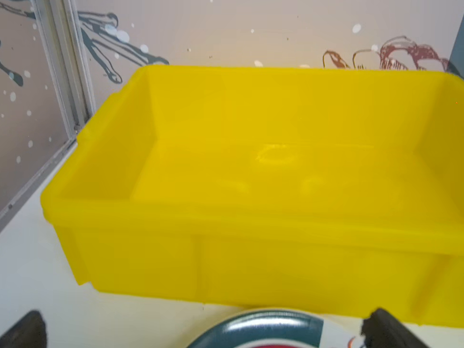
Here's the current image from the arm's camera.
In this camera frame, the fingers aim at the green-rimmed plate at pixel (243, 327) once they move down.
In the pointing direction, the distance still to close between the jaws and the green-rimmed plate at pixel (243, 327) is 8.1 cm.
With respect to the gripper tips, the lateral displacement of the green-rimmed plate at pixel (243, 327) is 2.9 cm right.
